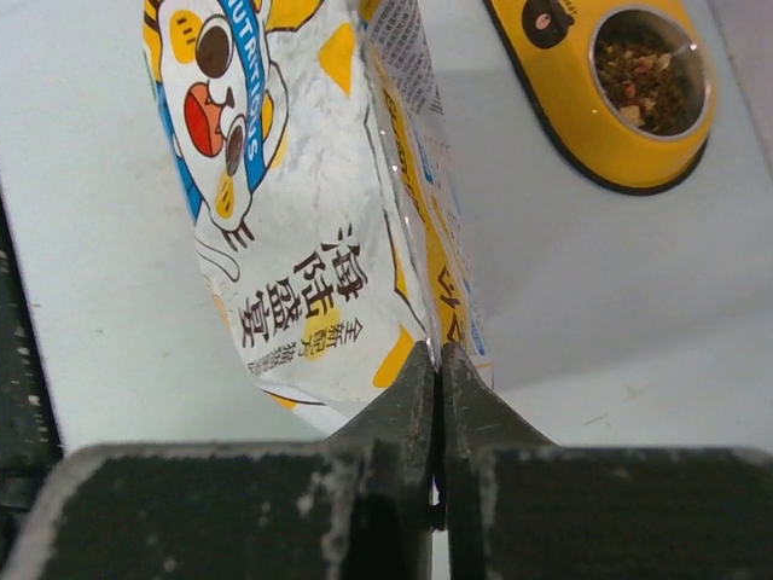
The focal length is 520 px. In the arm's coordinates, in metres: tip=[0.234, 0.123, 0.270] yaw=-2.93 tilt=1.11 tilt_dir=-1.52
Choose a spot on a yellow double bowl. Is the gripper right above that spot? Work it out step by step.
Yellow double bowl: at (633, 160)
Going straight down, the gripper lands at: (336, 382)
Offset right in the image ≈ 0.266 m
Offset up in the image ≈ 0.206 m
Image right, in the arm's axes = (cos(yaw), sin(yaw)) = (cos(-2.93), sin(-2.93)) = (-0.978, -0.210)
Image up, in the arm's axes = (-sin(yaw), cos(yaw)) = (0.210, -0.978)
Move = offset right × image right + offset up × image up = 0.266 × (-0.978, -0.210) + 0.206 × (0.210, -0.978) = (-0.217, -0.257) m
Goal = tip + move = (0.234, 0.123) + (-0.217, -0.257) = (0.017, -0.134) m
Distance to move = √((-0.217)² + (-0.257)²) = 0.336 m
Lined up (within 0.02 m)? 0.336 ≥ 0.02, so no
